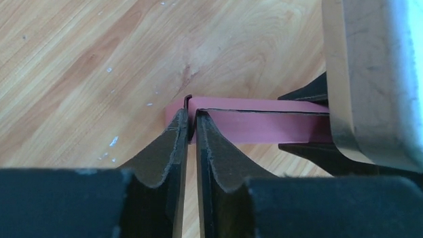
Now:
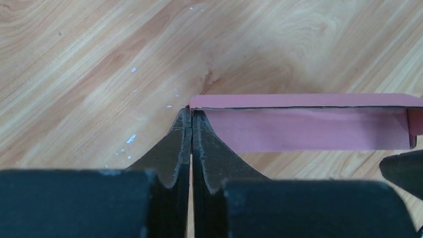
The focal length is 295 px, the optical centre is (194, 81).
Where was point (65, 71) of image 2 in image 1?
[34, 76]
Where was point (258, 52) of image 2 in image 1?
[232, 43]
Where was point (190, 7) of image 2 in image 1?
[162, 2]
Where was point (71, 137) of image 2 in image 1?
[49, 147]
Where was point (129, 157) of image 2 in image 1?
[113, 160]
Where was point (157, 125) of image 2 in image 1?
[139, 124]
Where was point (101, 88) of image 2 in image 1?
[76, 91]
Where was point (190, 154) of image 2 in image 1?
on the gripper
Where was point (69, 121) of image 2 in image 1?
[45, 130]
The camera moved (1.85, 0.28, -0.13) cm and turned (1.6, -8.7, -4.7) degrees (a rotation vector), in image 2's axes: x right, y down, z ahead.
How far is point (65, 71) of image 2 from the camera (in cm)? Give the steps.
Same point in image 1: (34, 76)
Lens distortion: small
Without the rotation = (34, 76) rotated by (-1.6, 8.7, 4.7) degrees = (89, 74)
Parallax in x = 89 - 65 = 24 px
Pixels from centre = 89 - 194 = -105 px
Depth = (focal length · move right - pixels from centre · move ahead) / parallax = (295 · 1.85 - (-105) · (-0.13)) / 24 = (545.75 - 13.65) / 24 = 532.1 / 24 = 22.2 cm
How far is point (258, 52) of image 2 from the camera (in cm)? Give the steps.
Same point in image 1: (232, 43)
Lens distortion: small
Without the rotation = (232, 43) rotated by (-1.6, 8.7, 4.7) degrees = (281, 55)
Parallax in x = 281 - 258 = 23 px
Pixels from centre = 281 - 194 = 87 px
Depth = (focal length · move right - pixels from centre · move ahead) / parallax = (295 · 1.85 - 87 · (-0.13)) / 23 = (545.75 - (-11.31)) / 23 = 557.06 / 23 = 24.2 cm
